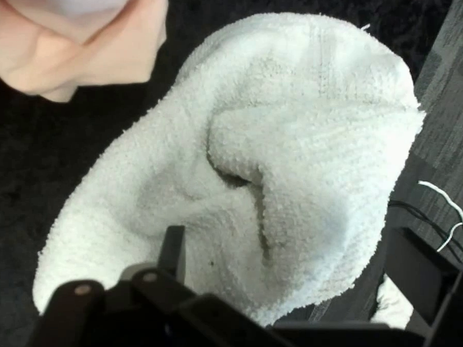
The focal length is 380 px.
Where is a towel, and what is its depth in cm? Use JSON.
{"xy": [259, 161], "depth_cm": 16.8}
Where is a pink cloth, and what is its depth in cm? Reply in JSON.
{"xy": [57, 45], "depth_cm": 16.1}
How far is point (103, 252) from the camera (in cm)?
18.1
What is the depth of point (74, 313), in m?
0.097
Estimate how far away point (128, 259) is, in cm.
18.3
